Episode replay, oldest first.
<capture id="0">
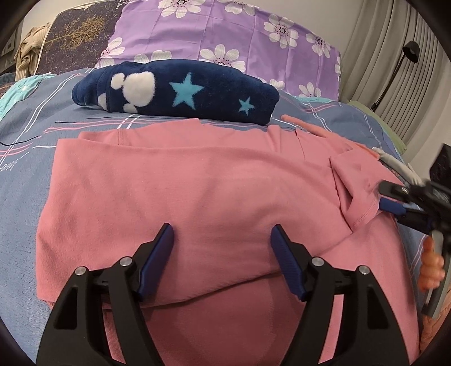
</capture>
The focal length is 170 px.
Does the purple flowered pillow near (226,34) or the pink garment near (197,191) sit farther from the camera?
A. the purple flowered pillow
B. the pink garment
A. the purple flowered pillow
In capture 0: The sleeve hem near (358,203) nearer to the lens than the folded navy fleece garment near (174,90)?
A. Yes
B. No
A. Yes
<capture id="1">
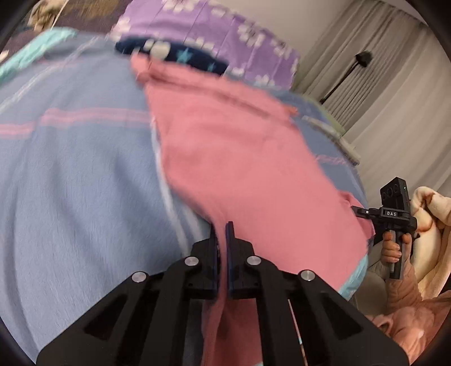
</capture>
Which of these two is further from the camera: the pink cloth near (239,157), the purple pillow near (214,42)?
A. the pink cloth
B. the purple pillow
B. the purple pillow
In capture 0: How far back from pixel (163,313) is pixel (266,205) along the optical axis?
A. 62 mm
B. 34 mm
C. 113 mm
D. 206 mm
A. 62 mm
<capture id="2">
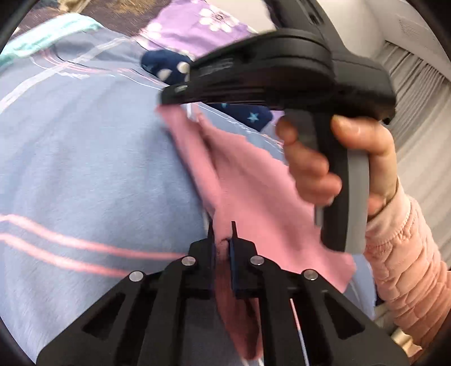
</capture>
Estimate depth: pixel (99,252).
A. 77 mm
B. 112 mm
A. 77 mm
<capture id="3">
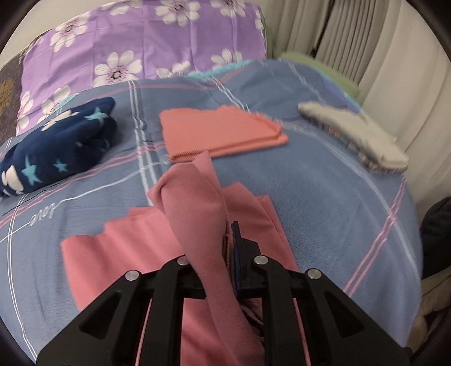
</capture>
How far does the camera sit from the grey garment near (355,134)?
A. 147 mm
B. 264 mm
B. 264 mm
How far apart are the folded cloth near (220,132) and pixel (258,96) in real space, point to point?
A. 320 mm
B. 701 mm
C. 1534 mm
A. 320 mm
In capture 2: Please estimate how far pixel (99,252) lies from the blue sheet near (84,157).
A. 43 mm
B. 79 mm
B. 79 mm
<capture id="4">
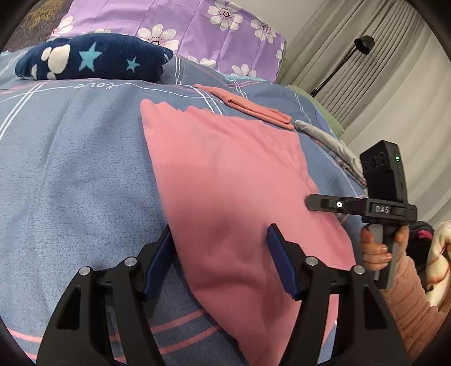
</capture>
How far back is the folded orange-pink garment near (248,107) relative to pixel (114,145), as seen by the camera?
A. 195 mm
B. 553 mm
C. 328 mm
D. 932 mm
A. 195 mm
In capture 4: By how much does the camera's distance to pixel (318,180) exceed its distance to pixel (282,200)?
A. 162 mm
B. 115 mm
B. 115 mm
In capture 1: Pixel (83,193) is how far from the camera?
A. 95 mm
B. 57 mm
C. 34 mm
A. 95 mm
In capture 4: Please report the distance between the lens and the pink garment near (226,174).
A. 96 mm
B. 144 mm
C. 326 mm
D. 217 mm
B. 144 mm
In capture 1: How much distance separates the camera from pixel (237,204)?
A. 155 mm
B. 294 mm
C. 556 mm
A. 155 mm
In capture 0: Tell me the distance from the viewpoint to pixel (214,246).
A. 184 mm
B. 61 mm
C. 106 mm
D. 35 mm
C. 106 mm
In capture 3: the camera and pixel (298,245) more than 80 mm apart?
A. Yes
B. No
A. Yes
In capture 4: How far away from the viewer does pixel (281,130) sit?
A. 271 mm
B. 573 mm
A. 271 mm
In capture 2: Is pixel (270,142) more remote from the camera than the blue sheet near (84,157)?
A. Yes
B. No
A. Yes
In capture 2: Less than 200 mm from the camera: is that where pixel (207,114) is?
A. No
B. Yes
A. No
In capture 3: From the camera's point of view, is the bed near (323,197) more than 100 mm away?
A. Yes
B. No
A. Yes
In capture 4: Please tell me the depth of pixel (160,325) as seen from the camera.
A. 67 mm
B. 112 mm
A. 67 mm
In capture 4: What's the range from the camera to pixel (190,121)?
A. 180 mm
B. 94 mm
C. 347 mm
A. 180 mm
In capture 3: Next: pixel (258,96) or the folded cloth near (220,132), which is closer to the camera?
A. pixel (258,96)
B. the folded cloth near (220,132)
B. the folded cloth near (220,132)
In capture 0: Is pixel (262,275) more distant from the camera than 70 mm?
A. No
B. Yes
B. Yes
